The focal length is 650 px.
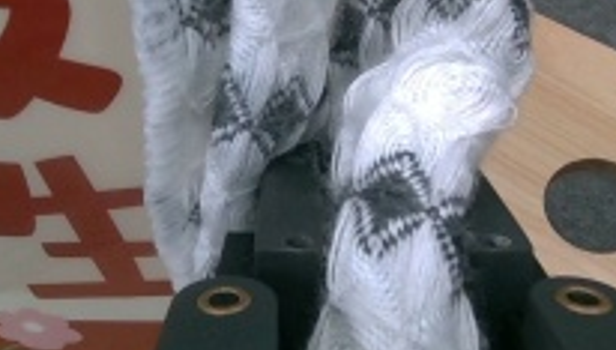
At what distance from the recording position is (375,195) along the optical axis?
0.075 m

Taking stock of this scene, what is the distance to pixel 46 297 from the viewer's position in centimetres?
15.5

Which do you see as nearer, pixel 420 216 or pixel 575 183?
pixel 420 216

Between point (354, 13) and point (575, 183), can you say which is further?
point (575, 183)

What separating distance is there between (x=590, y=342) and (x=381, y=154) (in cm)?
3.0

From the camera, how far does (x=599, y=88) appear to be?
1.123ft

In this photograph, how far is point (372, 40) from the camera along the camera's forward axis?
86mm

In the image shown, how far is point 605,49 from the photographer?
351 mm

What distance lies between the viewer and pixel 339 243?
0.249ft

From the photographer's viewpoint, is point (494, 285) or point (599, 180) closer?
point (494, 285)

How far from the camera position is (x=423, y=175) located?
0.074 metres

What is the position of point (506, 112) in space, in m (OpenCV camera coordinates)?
(0.024, -0.007, 0.077)

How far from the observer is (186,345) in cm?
6.4

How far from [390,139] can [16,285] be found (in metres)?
0.113

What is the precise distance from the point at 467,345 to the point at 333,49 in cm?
4.3

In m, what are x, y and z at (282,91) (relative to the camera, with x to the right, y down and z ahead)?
(-0.003, -0.011, 0.088)

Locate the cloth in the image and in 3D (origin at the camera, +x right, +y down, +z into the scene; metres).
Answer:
[384, 106], at (0.009, -0.008, 0.078)
